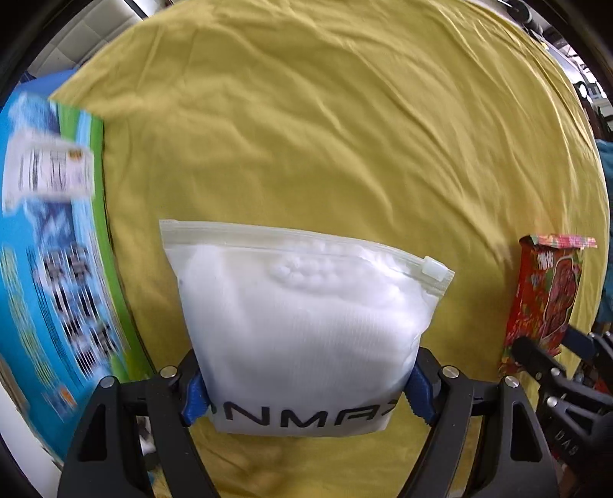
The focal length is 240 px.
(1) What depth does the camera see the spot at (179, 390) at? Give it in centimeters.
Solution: 6.2 cm
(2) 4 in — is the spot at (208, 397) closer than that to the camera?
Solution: yes
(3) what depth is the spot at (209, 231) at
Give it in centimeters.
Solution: 7.5 cm
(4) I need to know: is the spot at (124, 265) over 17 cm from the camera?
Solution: no
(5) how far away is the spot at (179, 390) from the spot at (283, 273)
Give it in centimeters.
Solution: 5.5 cm
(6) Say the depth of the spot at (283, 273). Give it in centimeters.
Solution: 7.2 cm
